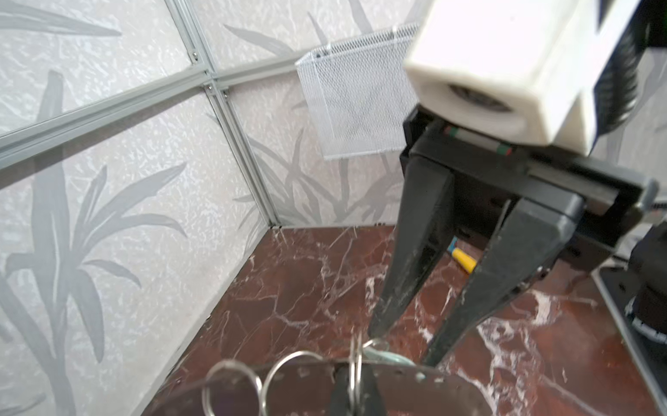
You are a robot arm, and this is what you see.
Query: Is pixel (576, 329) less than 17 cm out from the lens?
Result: Nope.
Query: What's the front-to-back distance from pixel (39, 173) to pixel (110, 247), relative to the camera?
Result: Something like 7.4 cm.
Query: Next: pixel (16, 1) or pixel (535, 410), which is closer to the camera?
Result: The closer one is pixel (535, 410).
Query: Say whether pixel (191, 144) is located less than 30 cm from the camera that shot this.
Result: Nope.
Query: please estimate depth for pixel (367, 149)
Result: Pixel (367, 149) sits about 61.8 cm away.
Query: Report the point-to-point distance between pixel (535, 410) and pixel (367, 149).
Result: ~48.6 cm
